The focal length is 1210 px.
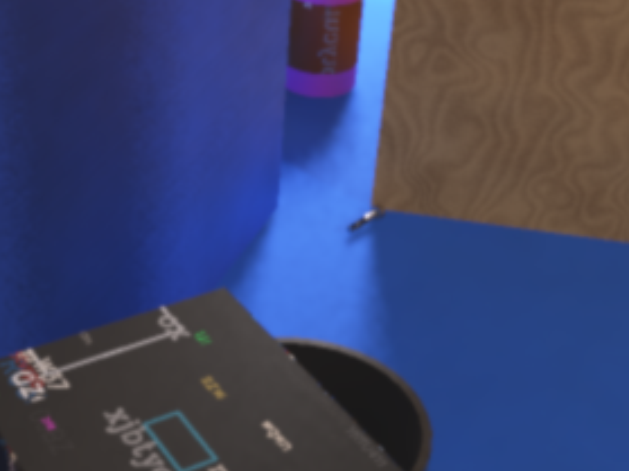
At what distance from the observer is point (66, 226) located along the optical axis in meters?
0.414

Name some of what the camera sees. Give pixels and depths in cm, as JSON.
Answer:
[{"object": "bottle", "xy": [325, 7], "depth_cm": 71.9}]

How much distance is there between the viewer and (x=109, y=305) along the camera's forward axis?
464 mm

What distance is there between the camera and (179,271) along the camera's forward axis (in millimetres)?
527

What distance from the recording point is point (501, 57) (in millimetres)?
592

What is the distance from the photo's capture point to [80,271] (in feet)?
1.419

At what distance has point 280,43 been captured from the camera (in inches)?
22.90

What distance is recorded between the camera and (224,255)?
1.899 feet

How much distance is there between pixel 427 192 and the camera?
25.09 inches
